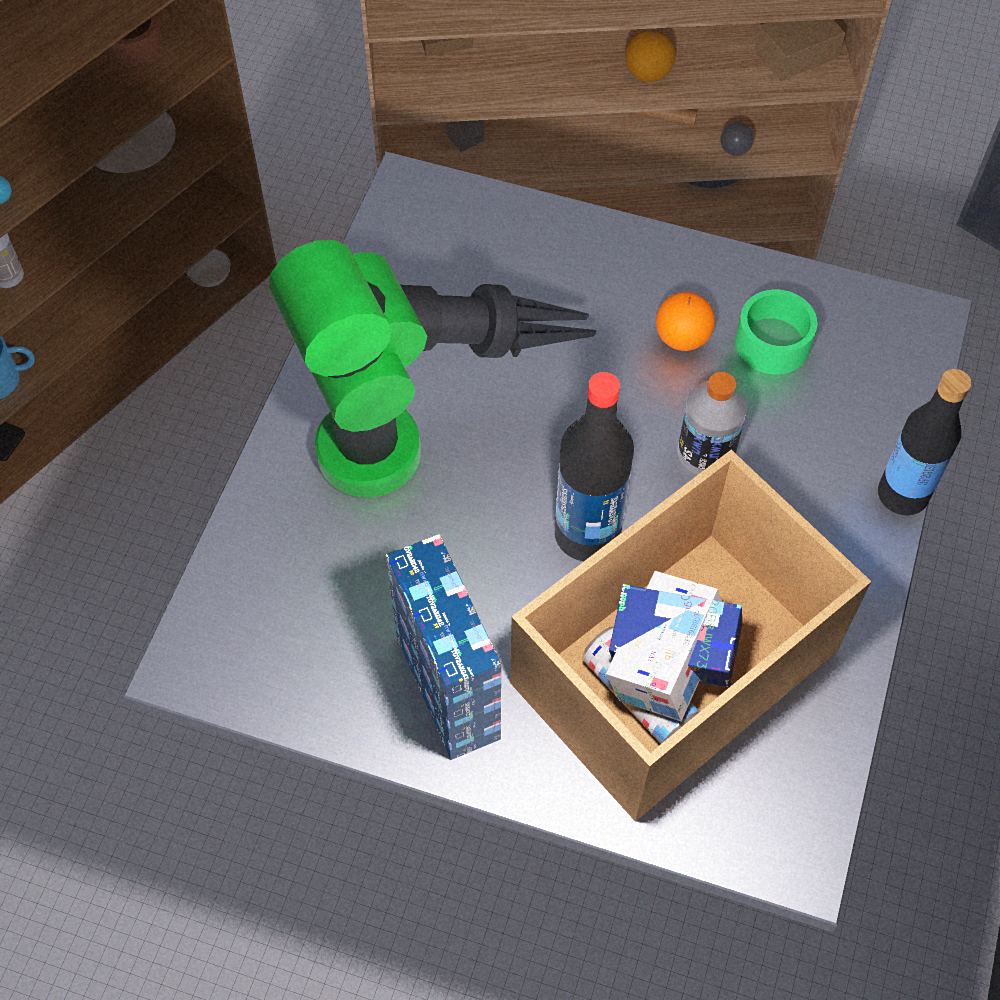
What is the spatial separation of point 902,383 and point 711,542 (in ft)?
1.081

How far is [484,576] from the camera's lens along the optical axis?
1.704 m

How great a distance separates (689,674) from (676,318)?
480 mm

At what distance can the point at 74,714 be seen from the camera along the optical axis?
246.0 centimetres

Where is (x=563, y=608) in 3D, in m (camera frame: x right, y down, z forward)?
(0.065, 0.111, 1.554)

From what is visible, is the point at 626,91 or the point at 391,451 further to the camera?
the point at 626,91

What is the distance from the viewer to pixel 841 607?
150.3 centimetres

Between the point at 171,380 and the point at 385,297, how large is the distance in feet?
4.243

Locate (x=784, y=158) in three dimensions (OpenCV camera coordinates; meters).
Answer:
(0.484, -0.581, 2.583)

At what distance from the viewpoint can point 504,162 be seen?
8.454 feet

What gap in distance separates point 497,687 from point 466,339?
1.330 feet

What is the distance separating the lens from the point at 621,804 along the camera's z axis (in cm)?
156.8

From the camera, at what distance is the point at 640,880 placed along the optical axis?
2330mm

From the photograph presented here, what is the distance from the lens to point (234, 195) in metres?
2.755

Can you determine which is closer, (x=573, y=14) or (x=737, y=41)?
(x=573, y=14)

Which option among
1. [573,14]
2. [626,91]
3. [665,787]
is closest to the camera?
[665,787]

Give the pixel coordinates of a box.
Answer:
[663, 655]

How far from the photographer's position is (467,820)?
2.375 meters
